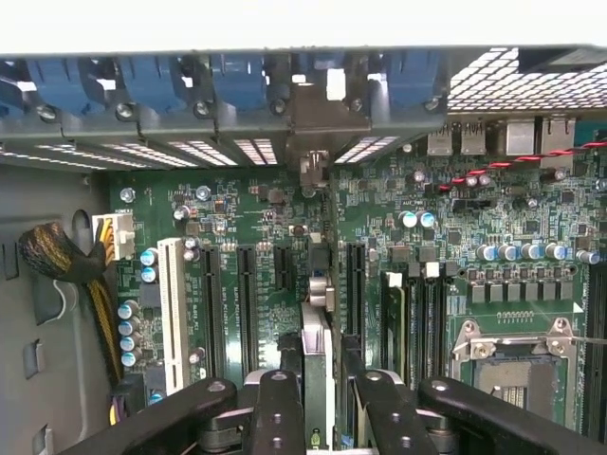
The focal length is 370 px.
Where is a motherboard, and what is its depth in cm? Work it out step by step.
Location: (458, 279)
Edges: (117, 264), (589, 291)
Apparent size = sqrt((589 - 117)^2 + (291 - 264)^2) = 473 px
True size: about 27.6 cm
Depth = focal length * true size / apparent size = 370 * 27.6 / 473 = 21.6 cm
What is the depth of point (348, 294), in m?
0.212
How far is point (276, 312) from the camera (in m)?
0.214
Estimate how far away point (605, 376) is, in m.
0.223
